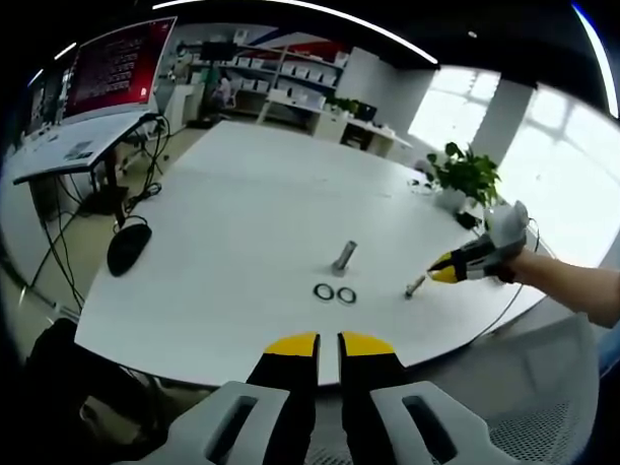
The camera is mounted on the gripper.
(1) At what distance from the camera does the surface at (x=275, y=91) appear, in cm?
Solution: That's 245.6 centimetres.
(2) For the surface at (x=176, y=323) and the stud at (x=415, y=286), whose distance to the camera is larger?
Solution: The stud at (x=415, y=286) is the more distant one.
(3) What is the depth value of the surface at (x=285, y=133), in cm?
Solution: Looks like 107.7 centimetres.
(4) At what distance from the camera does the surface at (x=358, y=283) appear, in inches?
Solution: Somewhere near 15.0 inches.
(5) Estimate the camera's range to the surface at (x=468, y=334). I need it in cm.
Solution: Looks like 33.3 centimetres.
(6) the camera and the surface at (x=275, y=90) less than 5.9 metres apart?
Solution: yes
